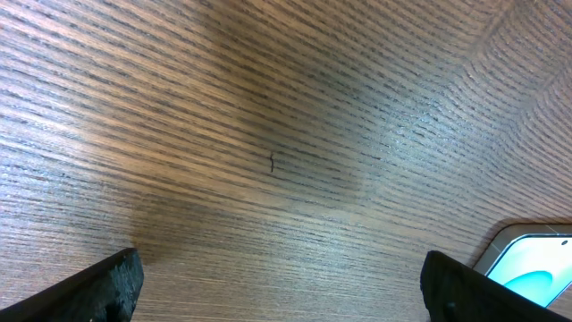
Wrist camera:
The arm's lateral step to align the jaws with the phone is 12 cm to the right.
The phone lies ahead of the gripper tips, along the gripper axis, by 4 cm.
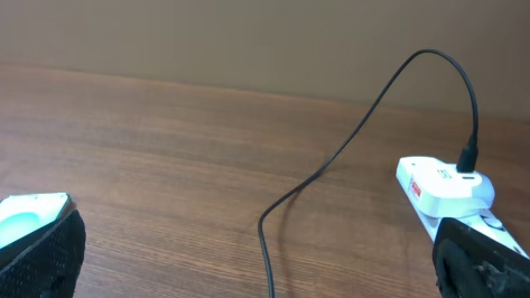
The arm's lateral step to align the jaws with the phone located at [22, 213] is 23 cm to the left.
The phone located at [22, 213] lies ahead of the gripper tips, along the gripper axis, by 20 cm.
